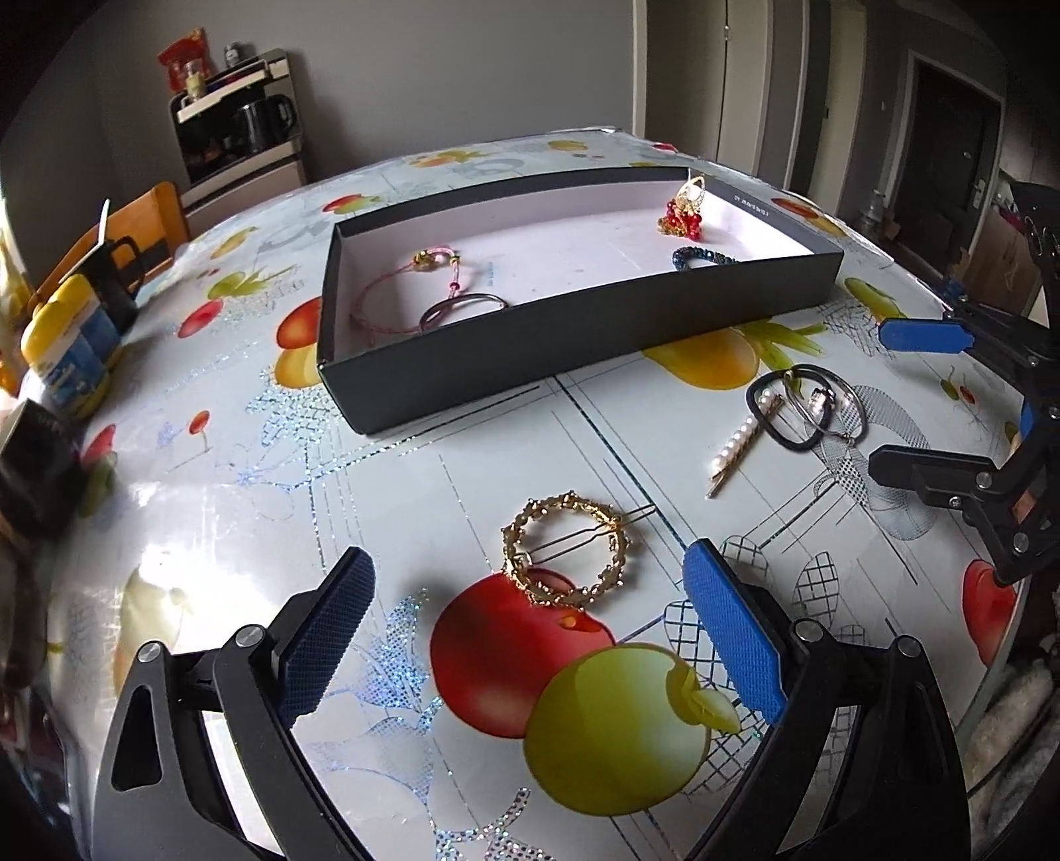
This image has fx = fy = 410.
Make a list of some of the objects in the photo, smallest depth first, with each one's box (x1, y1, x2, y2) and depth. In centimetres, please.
dark bangle: [784, 364, 869, 445], 16.6 cm
blue beaded bracelet: [672, 246, 739, 272], 22.8 cm
black box: [318, 168, 843, 434], 23.1 cm
pink bracelet: [350, 246, 462, 334], 23.8 cm

